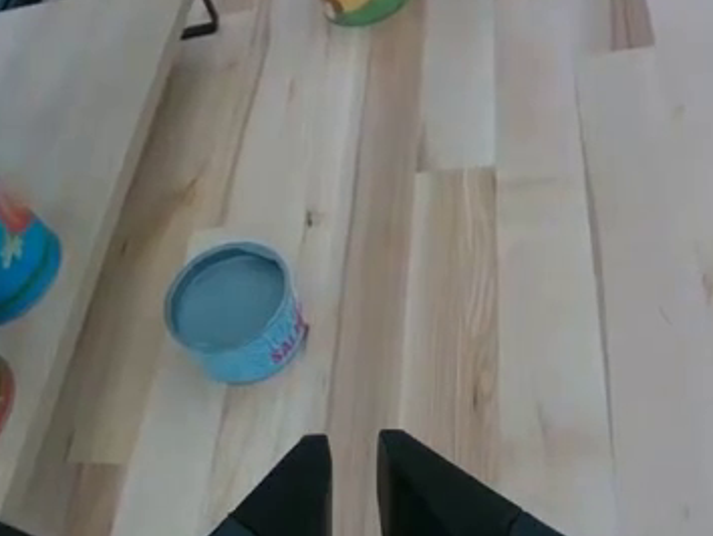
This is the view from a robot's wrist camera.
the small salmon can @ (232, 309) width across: 7.3 centimeters
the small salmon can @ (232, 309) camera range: 32.6 centimeters
